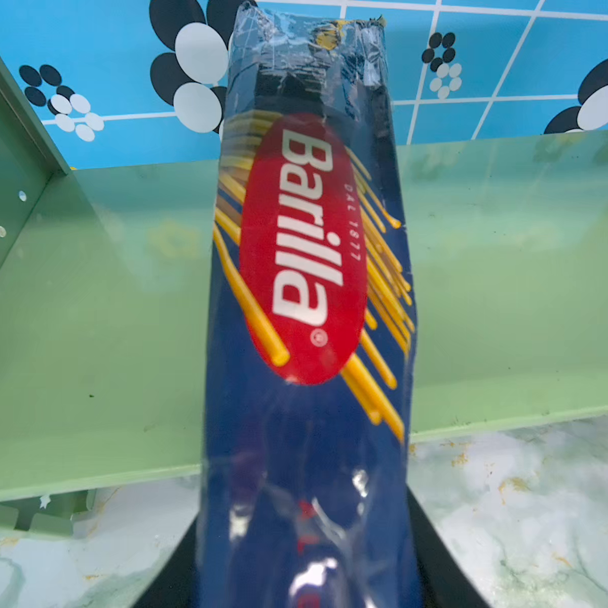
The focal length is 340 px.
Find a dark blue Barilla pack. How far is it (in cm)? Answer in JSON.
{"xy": [307, 295], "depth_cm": 7.6}
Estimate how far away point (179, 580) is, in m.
0.057
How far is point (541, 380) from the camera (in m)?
0.151
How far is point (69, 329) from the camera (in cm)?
16.8
